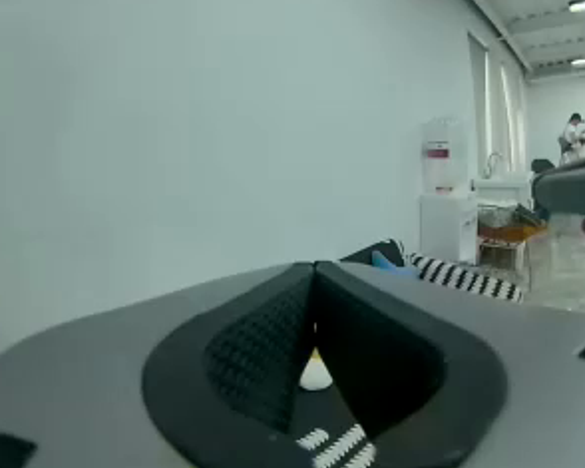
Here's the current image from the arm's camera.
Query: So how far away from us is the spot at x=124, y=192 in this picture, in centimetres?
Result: 77
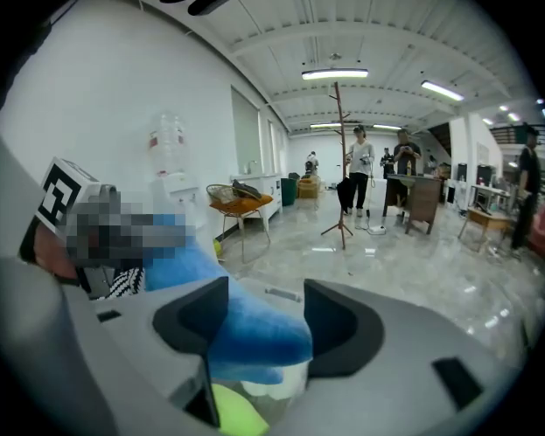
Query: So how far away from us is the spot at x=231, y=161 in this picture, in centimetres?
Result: 176
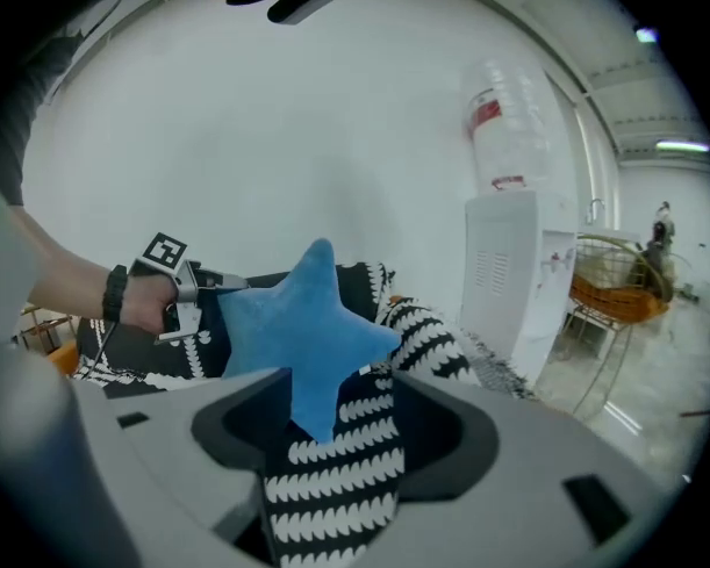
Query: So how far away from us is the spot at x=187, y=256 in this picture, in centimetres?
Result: 42
